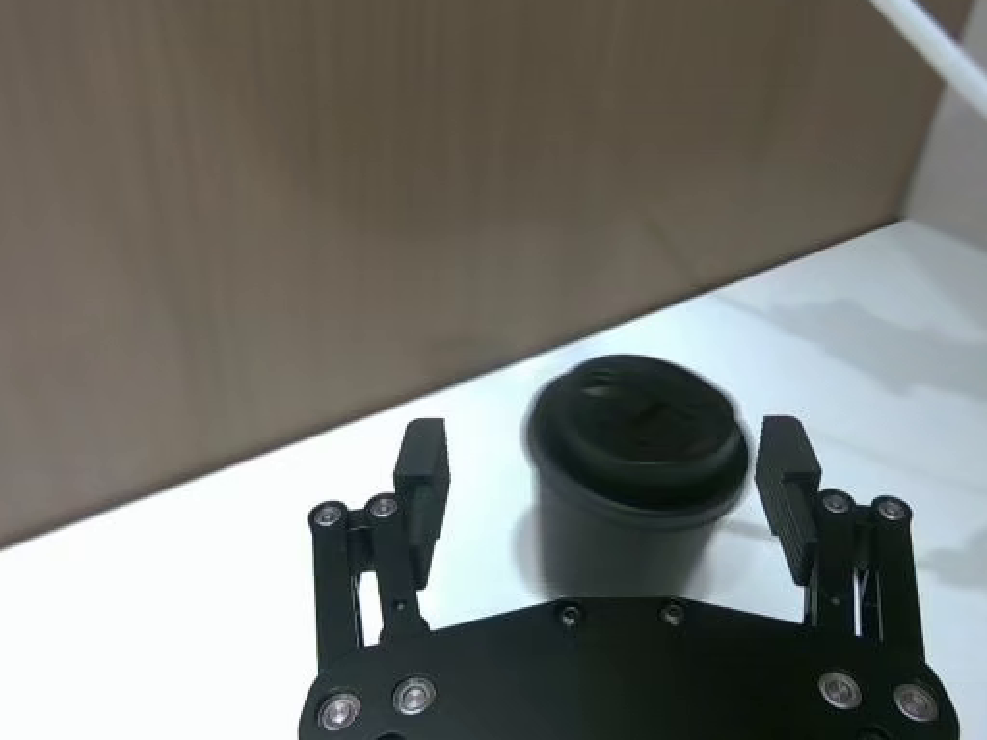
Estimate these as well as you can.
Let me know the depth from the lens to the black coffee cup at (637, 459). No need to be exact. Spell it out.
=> twenty-seven centimetres
